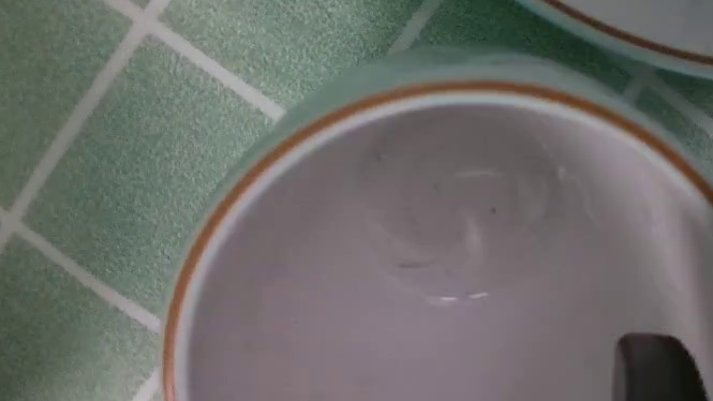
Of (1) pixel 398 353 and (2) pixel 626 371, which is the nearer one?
(2) pixel 626 371

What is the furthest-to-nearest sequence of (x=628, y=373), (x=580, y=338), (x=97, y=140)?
(x=97, y=140), (x=580, y=338), (x=628, y=373)

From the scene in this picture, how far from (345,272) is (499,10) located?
56mm

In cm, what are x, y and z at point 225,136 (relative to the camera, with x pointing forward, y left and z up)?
(18.5, 2.4, 1.2)

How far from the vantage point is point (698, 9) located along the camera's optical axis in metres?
0.156

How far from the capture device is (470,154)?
18.1cm

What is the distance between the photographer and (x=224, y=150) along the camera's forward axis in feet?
0.609

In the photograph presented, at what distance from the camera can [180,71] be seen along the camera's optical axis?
182 millimetres

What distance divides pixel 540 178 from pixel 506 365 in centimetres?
3.7

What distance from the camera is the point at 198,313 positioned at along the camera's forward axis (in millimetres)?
116

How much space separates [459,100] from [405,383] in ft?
0.239

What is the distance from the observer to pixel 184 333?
11.6cm

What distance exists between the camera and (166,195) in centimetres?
18.9

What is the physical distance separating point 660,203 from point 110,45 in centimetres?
10.8

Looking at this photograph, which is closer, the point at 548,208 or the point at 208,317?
the point at 208,317

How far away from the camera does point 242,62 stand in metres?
0.181

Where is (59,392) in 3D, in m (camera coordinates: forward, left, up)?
(0.202, 0.058, -0.038)

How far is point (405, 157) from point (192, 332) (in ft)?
0.247

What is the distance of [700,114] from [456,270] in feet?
0.181

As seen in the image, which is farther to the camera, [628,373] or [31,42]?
[31,42]

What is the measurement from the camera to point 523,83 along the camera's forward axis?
0.103m

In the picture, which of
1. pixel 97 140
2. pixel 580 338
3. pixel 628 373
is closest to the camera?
pixel 628 373

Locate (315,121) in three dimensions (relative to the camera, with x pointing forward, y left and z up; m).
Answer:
(0.106, 0.004, 0.009)
